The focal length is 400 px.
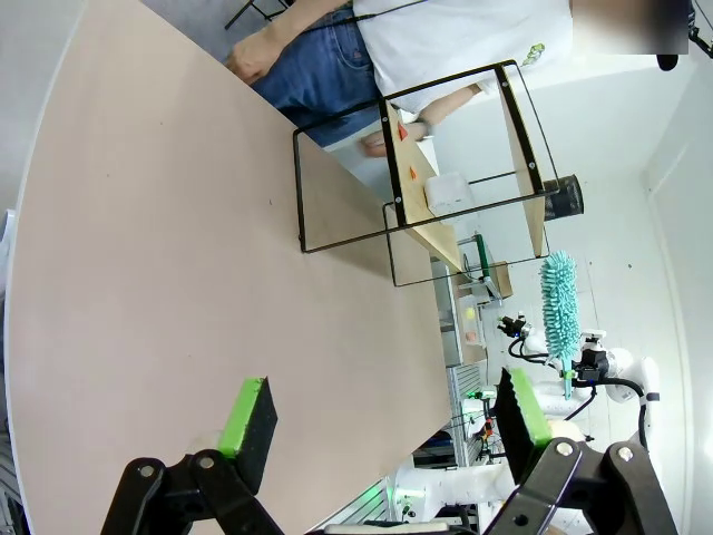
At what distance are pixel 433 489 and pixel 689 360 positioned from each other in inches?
112.63

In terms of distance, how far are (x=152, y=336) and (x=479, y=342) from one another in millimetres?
2404

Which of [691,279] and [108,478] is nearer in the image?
[108,478]

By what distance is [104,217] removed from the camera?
0.936ft

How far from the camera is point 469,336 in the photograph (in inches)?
88.54

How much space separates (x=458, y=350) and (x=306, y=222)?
163.8 cm

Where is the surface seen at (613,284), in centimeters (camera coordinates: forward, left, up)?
(279.9, -206.2, -8.9)

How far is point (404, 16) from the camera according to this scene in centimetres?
69.1

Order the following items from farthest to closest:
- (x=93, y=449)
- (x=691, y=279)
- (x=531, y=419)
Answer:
1. (x=691, y=279)
2. (x=93, y=449)
3. (x=531, y=419)

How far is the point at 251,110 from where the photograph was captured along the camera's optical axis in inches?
20.49

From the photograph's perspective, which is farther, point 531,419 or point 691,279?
point 691,279

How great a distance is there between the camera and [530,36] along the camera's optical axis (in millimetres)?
699

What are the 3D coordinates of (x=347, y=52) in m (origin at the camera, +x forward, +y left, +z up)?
(0.763, 0.021, 0.464)

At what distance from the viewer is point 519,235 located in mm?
2988

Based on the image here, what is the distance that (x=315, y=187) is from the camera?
65.8 centimetres

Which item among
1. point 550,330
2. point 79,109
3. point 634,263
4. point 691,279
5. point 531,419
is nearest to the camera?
point 531,419

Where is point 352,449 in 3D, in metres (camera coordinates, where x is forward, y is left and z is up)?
(0.590, 0.007, -0.274)

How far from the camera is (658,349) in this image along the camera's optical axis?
8.345 ft

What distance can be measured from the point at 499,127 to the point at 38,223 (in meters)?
2.342

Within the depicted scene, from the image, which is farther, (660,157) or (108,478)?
(660,157)

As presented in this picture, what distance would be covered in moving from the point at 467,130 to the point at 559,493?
238.4cm

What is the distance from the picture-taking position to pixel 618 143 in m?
2.271

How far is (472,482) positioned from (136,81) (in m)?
1.100
